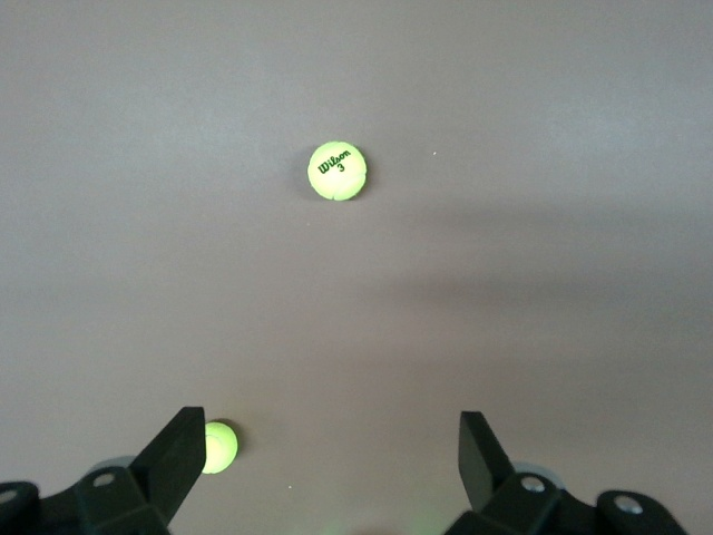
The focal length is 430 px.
1. Please tell me the depth of pixel column 524, row 128 as seen from the camera.
about 53.1 cm
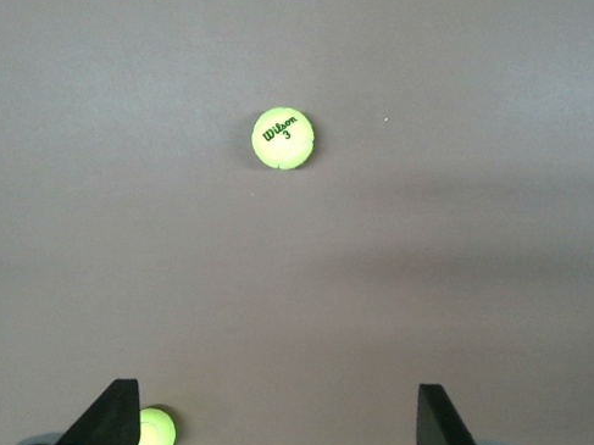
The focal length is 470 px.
2. Please tell me the depth of pixel column 215, row 160 as seen from the camera.
about 57.5 cm
